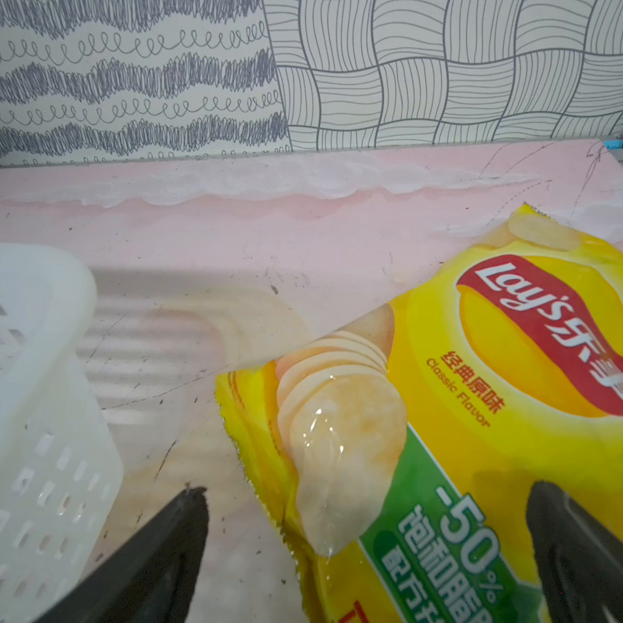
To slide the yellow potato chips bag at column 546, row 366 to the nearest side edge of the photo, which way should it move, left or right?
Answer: right
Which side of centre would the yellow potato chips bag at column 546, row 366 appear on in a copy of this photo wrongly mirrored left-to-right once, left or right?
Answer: left
